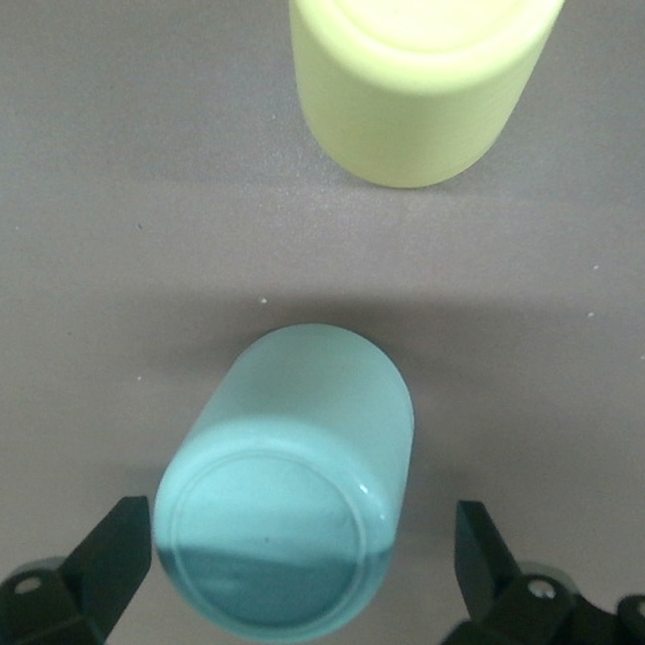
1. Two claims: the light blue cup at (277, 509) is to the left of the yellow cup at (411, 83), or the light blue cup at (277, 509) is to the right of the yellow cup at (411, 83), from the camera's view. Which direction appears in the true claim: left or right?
left
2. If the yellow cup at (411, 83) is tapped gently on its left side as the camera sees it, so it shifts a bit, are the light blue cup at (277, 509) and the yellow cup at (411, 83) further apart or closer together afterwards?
further apart
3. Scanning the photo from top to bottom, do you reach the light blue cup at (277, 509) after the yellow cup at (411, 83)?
yes
